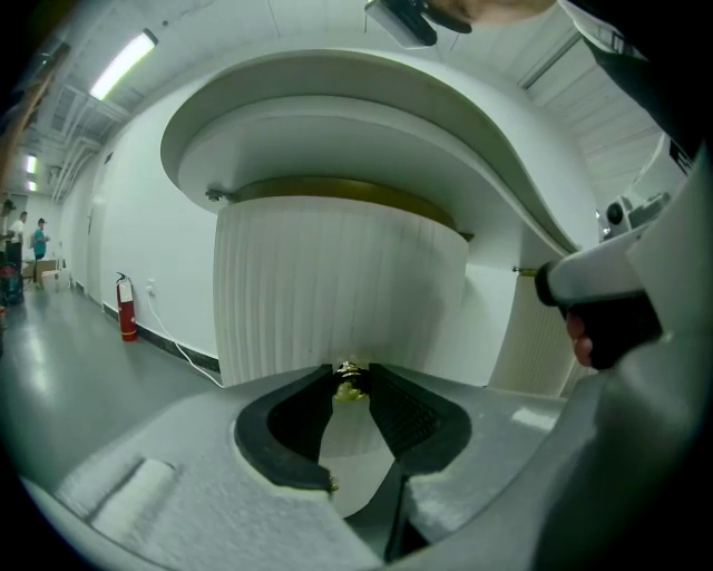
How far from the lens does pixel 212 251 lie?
66.3cm

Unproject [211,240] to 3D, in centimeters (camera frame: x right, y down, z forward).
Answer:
(-70.3, -21.2, 65.5)

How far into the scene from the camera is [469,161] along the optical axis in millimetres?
85

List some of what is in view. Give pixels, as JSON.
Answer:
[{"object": "red fire extinguisher", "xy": [129, 308]}]

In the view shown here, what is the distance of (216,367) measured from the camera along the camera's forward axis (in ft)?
2.395

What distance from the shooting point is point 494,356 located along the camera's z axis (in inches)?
24.54

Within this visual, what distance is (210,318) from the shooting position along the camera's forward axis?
705 millimetres

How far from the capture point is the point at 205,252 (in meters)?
0.661

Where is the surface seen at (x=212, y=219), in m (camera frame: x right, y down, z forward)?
(-0.702, -0.317, 0.644)

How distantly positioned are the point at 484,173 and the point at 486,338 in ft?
2.688

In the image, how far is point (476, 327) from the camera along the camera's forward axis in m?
0.656

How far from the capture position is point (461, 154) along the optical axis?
8.2cm

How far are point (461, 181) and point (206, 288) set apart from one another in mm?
1020
